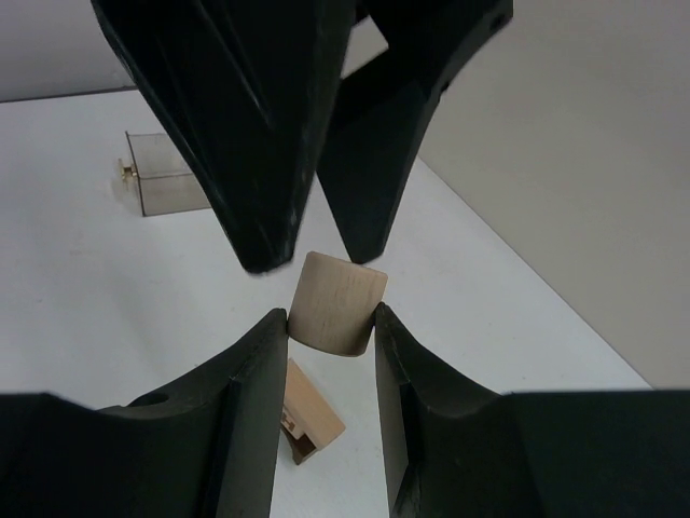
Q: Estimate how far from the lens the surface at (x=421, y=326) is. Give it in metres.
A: 0.510 m
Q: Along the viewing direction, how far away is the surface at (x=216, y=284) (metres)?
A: 0.471 m
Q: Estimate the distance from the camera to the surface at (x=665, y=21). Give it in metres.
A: 0.420 m
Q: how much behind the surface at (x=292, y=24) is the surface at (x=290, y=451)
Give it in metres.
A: 0.288 m
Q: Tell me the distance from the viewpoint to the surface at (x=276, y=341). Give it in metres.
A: 0.120 m
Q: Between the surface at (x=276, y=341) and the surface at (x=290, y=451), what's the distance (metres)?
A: 0.300 m
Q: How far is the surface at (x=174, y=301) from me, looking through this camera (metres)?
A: 0.444 m
